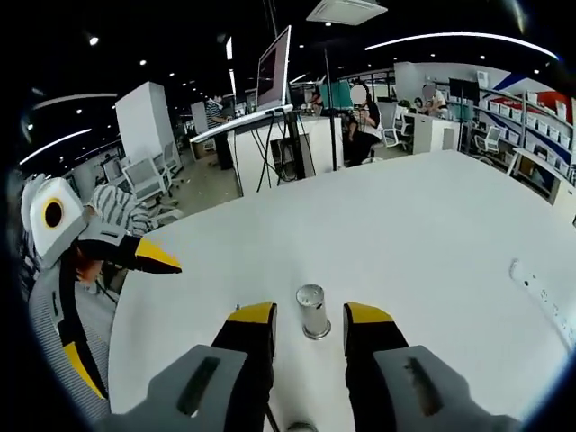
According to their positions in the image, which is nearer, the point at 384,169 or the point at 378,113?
the point at 384,169

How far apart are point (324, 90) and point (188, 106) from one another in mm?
3883

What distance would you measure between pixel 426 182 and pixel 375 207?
19.1 cm

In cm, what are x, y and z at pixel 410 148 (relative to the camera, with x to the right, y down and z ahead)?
(201.9, -128.4, 285.3)

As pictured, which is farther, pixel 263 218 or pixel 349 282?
pixel 263 218

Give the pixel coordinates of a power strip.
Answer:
(540,288)

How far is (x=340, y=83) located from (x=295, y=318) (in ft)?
5.582

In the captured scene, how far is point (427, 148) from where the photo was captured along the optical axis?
2.465m

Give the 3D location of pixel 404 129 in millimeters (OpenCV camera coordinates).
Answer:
(1883, -1625, 2753)

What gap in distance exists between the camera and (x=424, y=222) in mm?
259

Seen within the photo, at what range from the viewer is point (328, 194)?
371 millimetres

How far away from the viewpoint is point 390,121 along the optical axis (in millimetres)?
1996

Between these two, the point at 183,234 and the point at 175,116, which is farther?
the point at 175,116

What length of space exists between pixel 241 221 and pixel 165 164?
331.9cm

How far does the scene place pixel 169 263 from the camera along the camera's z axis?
131 millimetres

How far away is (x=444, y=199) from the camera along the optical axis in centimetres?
30.6

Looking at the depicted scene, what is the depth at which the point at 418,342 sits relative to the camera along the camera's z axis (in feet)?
0.400

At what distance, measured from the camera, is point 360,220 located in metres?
0.288
